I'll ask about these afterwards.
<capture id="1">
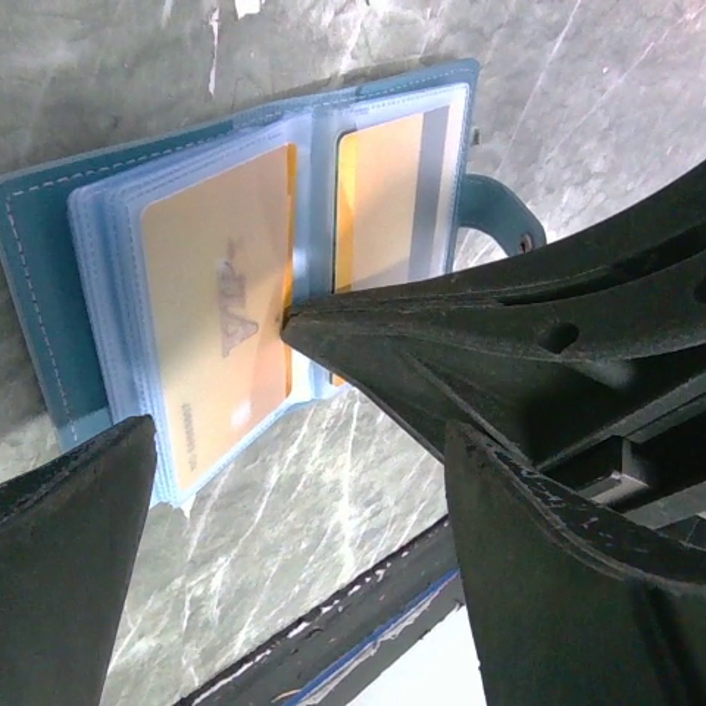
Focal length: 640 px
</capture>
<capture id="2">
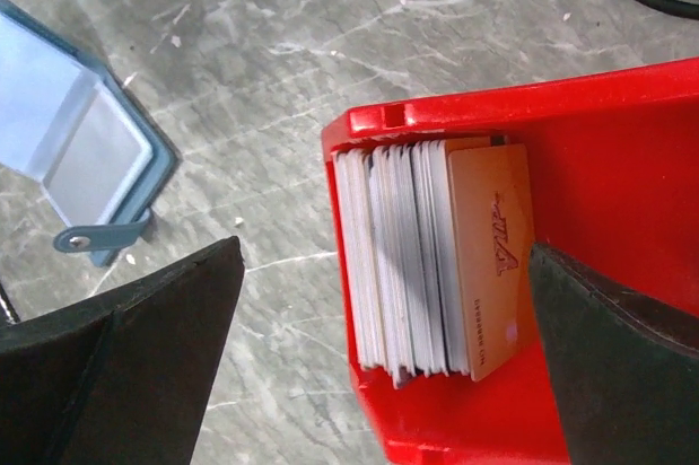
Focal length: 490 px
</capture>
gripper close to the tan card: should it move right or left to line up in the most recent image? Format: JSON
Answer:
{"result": "right"}
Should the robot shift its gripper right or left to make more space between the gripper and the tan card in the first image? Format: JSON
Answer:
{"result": "right"}
